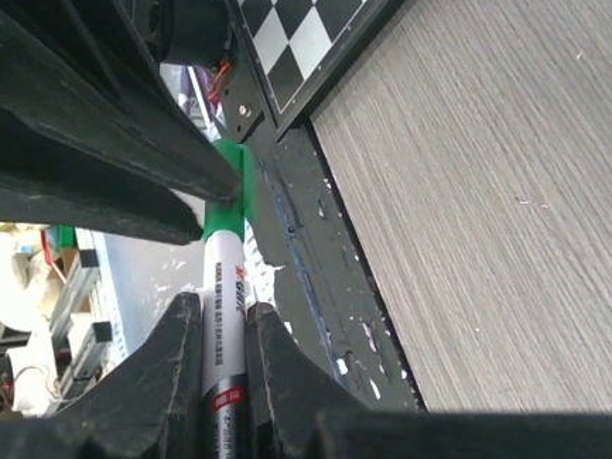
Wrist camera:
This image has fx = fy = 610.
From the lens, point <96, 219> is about 15 centimetres away.
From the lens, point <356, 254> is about 41 centimetres away.
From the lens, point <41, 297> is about 304 centimetres away.
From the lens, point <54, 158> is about 14 centimetres away.
